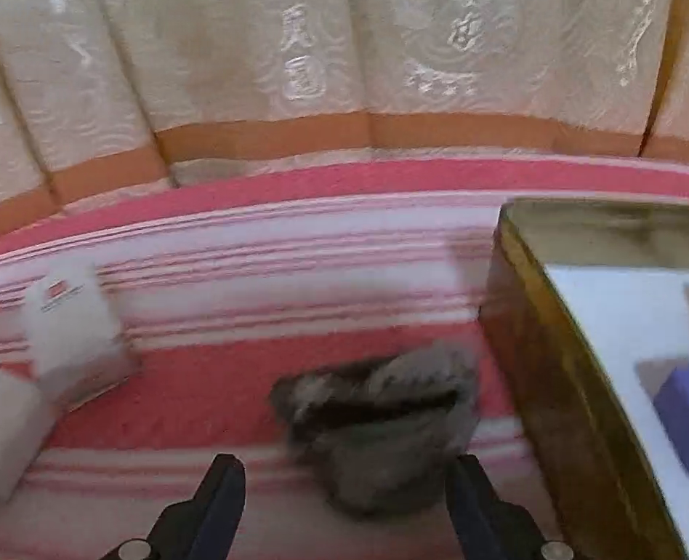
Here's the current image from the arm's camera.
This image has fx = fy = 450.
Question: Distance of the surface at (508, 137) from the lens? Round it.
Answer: The surface at (508, 137) sits about 13in away.

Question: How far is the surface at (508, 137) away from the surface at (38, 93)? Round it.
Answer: Looks like 14in.

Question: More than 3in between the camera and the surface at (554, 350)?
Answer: Yes.

